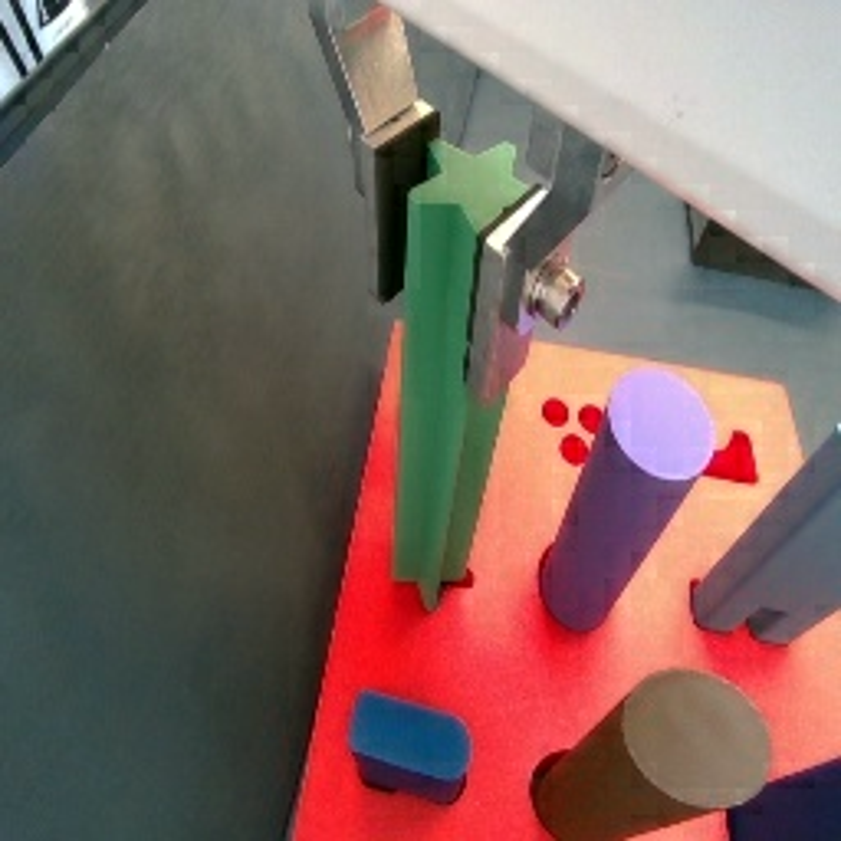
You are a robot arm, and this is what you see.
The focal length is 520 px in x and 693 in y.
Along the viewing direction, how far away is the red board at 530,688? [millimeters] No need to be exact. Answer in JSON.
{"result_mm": 220}
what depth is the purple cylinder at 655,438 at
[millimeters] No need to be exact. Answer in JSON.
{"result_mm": 156}
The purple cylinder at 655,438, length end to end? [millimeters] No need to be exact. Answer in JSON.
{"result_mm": 98}
